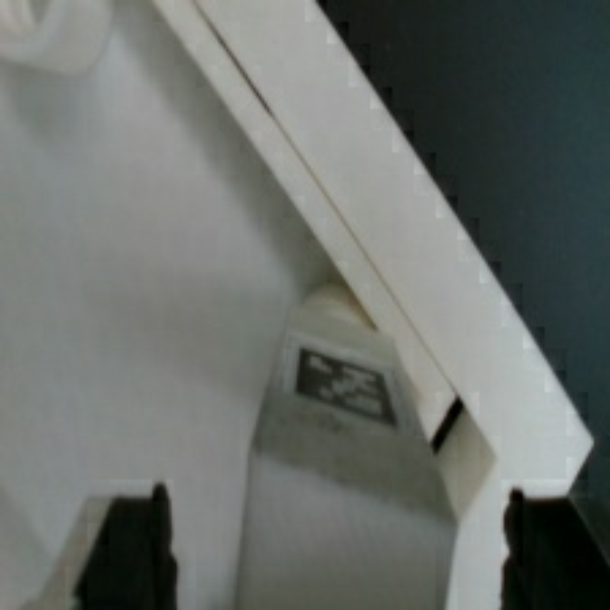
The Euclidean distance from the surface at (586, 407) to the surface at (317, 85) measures 5 inches.
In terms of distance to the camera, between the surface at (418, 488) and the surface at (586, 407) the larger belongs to the surface at (586, 407).
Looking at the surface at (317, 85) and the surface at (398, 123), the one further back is the surface at (398, 123).
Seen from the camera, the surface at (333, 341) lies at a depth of 4 inches.
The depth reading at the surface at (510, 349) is 5 inches.
